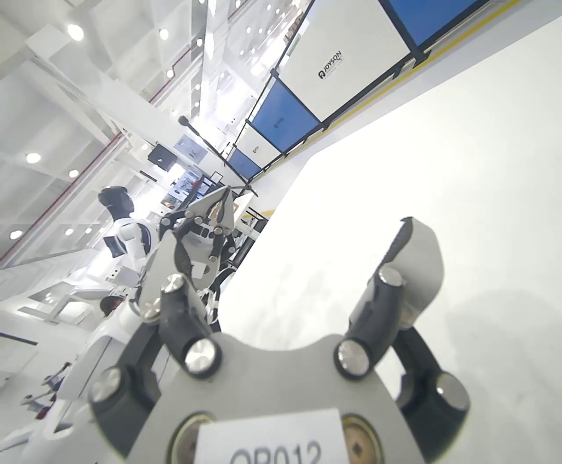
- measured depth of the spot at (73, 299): 4.99 meters
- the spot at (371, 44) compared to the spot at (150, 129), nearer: The spot at (371, 44)
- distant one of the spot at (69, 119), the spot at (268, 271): The spot at (69, 119)
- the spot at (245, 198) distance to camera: 1.65 meters
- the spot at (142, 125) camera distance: 4.70 meters
